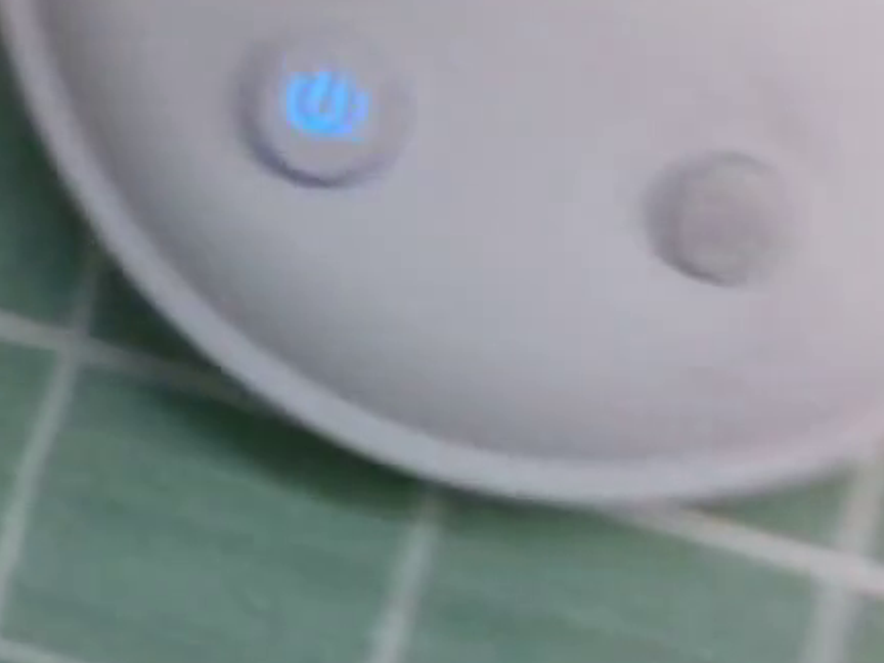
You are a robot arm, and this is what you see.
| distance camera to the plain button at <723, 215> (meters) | 0.190 |
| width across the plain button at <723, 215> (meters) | 0.014 |
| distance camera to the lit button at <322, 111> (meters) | 0.194 |
